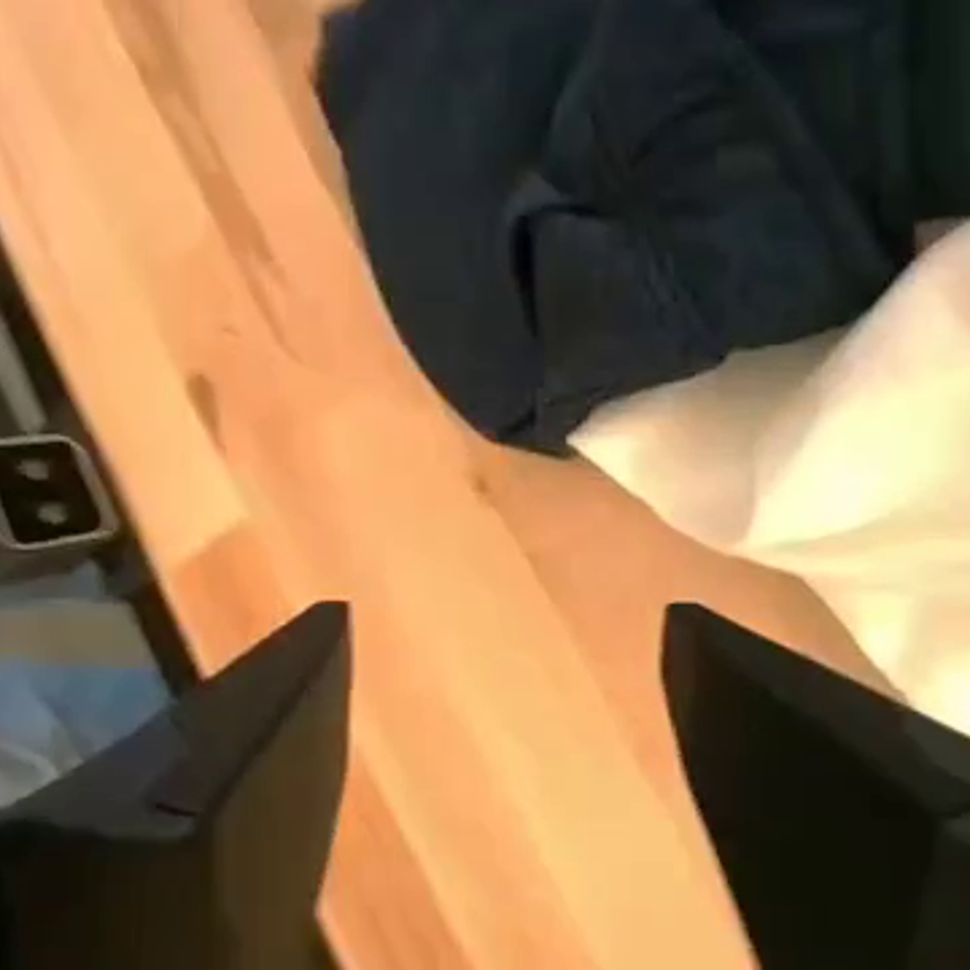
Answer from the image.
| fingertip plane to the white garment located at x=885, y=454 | 9.3 cm |
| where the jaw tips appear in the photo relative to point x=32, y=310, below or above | below |
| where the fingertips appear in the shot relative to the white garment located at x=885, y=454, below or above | below |
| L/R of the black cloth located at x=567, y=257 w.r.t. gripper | right |
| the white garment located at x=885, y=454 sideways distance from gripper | right 9.5 cm |
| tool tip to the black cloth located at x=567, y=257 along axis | 12.4 cm |
